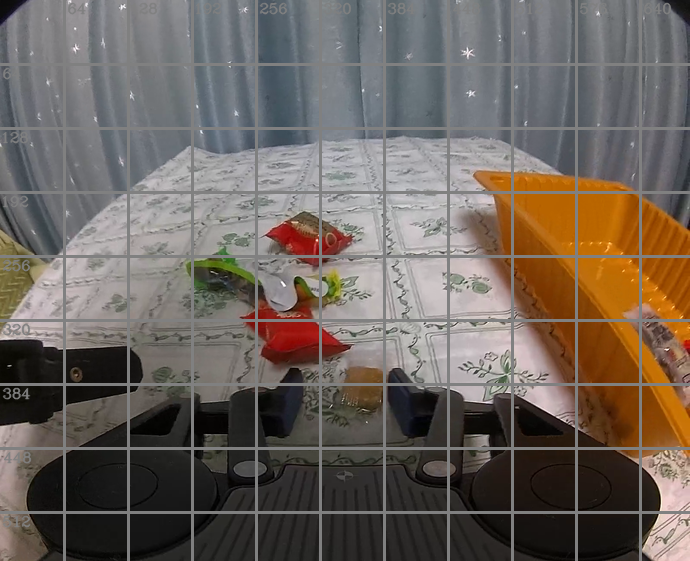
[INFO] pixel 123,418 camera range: 0.16 m
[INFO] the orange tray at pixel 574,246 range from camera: 0.27 m
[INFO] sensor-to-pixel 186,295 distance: 0.25 m
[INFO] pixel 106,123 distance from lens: 0.59 m
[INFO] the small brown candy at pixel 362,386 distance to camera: 0.16 m
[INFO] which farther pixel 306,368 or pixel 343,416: pixel 306,368
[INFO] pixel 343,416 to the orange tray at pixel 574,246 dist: 0.28 m
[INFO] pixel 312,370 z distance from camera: 0.18 m
